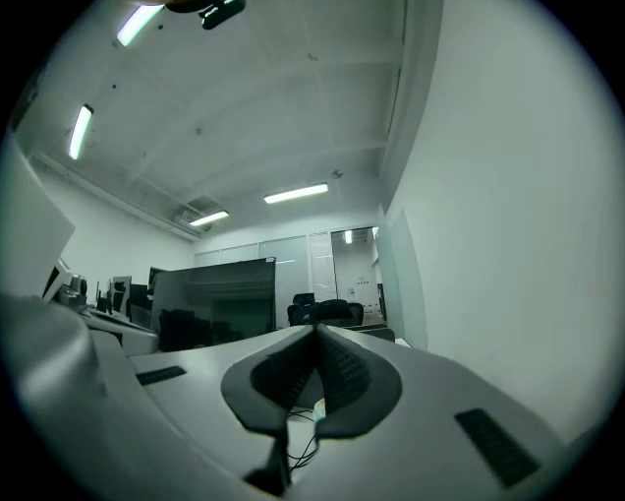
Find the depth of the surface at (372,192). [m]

around 3.75 m

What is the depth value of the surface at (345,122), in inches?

around 95 in

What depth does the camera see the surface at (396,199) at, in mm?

around 2537 mm

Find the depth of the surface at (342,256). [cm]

around 381 cm

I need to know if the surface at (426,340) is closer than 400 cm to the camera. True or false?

true

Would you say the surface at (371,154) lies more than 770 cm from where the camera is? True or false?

false

